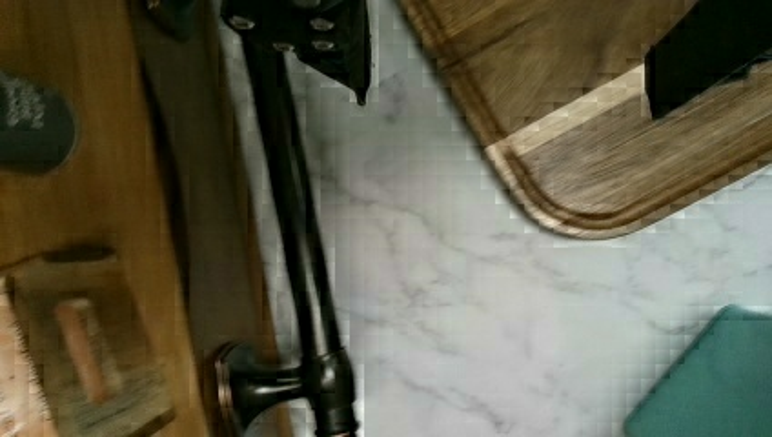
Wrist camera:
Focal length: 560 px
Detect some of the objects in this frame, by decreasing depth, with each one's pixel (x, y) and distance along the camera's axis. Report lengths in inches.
wooden cutting board: [550, 91], 13.8 in
teal green mat: [721, 385], 12.2 in
black metal handle: [325, 374], 11.2 in
dark gray cup: [39, 130], 9.0 in

